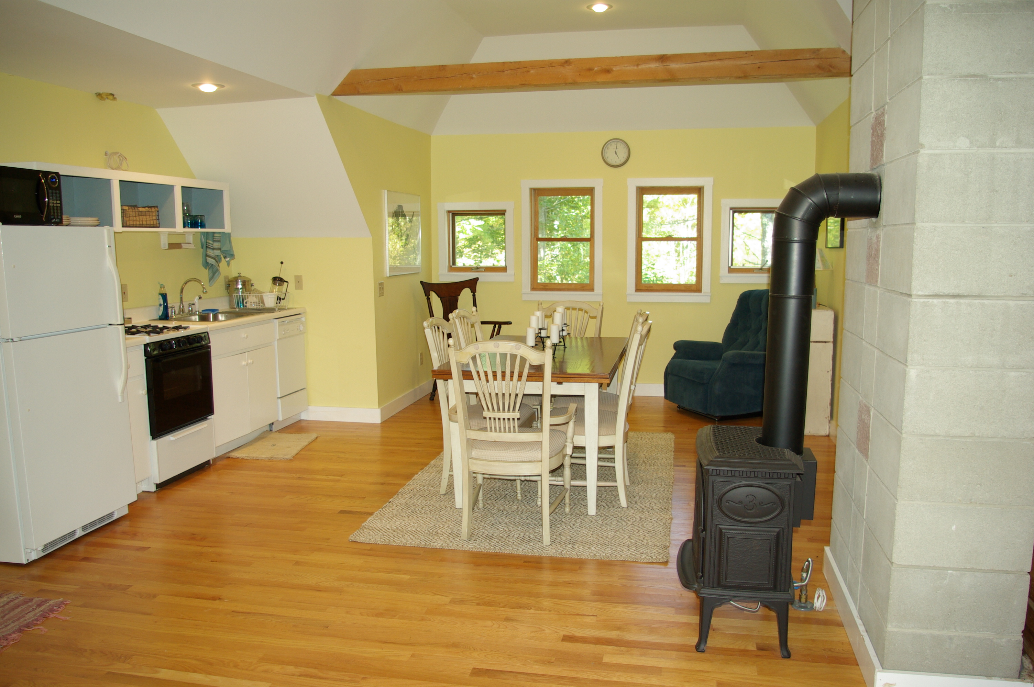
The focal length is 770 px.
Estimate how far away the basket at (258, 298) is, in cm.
622.3
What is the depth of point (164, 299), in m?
5.227
